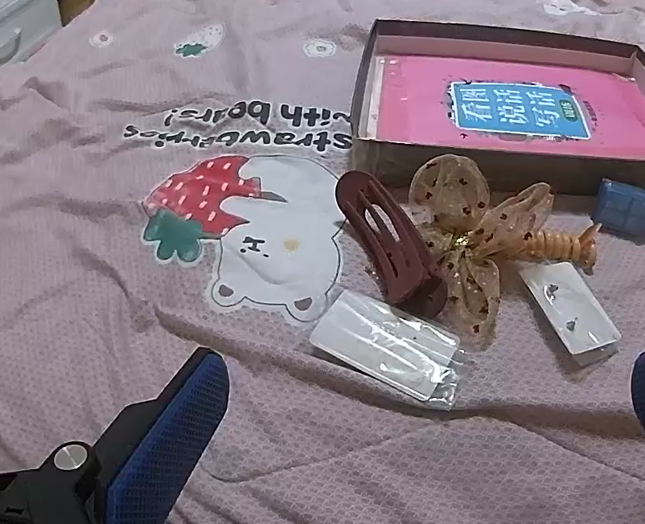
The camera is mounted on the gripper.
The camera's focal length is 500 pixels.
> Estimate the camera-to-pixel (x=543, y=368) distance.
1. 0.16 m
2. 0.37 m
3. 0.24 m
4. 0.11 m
3
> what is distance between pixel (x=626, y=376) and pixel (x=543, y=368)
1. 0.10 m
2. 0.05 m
2
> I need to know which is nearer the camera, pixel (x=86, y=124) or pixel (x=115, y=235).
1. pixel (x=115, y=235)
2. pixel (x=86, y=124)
1
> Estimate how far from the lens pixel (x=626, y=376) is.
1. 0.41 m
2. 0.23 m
2
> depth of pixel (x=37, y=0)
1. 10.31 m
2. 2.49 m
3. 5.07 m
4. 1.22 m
4
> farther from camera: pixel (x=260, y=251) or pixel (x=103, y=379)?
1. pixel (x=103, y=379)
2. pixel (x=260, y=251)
2
